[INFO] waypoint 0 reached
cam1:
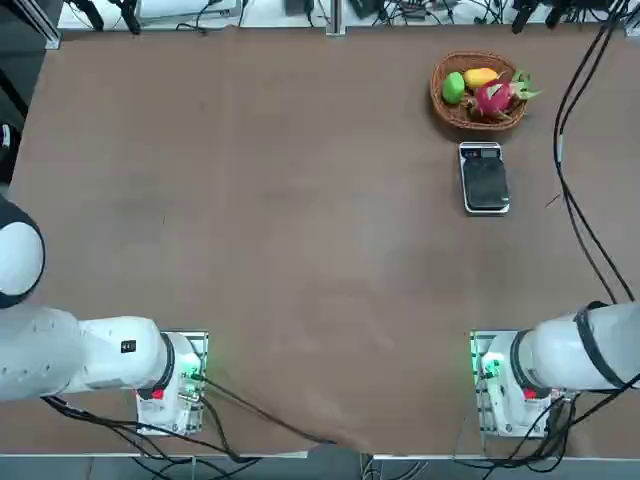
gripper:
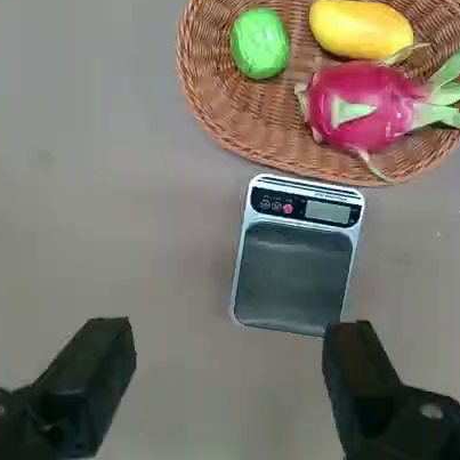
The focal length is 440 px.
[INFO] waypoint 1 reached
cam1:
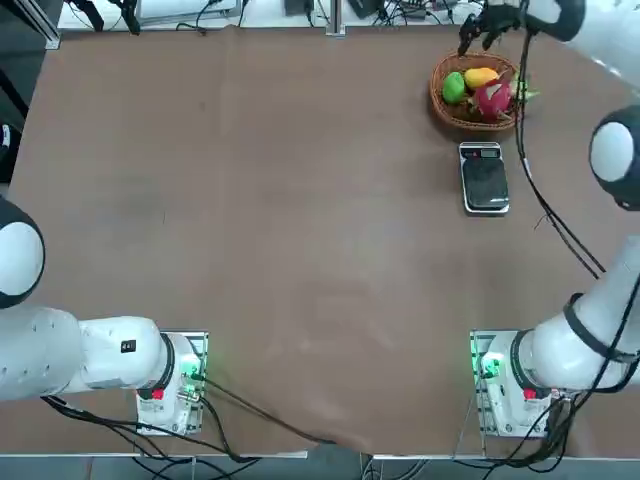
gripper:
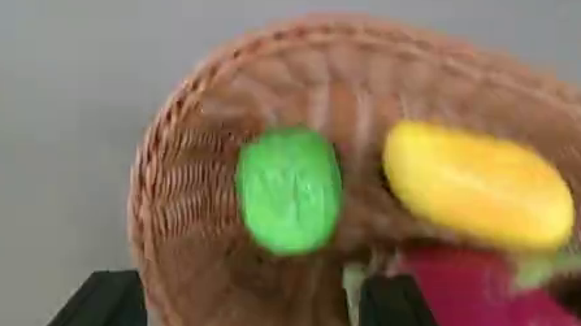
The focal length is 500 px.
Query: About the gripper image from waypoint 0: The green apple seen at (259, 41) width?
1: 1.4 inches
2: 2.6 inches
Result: 2: 2.6 inches
